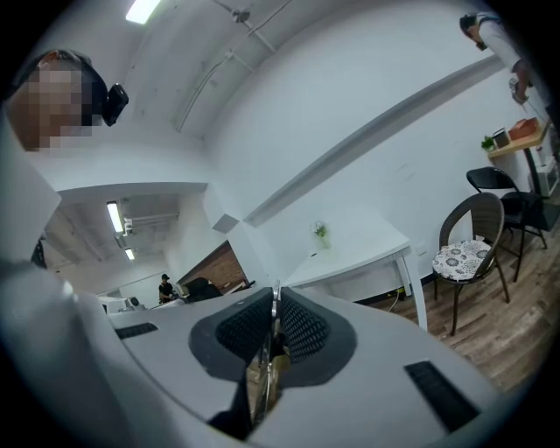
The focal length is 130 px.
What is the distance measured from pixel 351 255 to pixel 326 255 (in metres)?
0.296

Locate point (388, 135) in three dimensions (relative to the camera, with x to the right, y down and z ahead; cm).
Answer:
(92.7, -75.4, 81.9)

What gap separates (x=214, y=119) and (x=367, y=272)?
2.967 meters

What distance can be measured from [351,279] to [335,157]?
1.200 m

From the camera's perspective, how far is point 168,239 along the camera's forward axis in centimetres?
437.6

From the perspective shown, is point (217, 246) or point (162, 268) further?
point (162, 268)

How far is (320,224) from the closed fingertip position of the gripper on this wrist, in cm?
111.5

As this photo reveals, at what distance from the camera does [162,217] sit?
119.59 inches

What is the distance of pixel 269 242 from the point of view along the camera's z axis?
1709mm

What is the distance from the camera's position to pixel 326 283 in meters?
1.315

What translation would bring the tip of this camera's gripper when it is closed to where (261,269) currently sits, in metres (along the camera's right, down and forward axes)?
(-0.230, 0.531, 1.504)

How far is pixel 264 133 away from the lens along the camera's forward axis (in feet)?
4.212

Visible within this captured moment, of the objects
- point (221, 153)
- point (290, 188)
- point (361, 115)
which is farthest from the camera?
point (221, 153)

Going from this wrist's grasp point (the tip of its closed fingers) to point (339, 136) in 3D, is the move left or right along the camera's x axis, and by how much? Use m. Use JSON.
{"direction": "right", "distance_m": 0.489}

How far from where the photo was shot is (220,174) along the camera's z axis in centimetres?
179.4

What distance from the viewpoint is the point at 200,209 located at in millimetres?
2437

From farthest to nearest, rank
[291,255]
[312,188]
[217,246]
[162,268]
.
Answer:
[162,268] → [217,246] → [291,255] → [312,188]

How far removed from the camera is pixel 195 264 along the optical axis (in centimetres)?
309.0

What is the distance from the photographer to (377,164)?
3.043ft

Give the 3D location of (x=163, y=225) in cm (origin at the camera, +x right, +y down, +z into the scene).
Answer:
(-410.5, 8.3, 376.4)

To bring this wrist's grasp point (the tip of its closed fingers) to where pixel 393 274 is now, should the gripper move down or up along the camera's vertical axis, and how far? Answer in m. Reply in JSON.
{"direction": "down", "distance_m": 0.423}

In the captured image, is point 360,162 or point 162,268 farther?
point 162,268

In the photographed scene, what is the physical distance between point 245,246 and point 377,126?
1.946 meters

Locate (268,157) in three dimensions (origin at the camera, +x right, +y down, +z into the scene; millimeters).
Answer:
(-125, -690, 1316)

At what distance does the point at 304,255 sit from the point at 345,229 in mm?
529

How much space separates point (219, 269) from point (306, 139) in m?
2.870
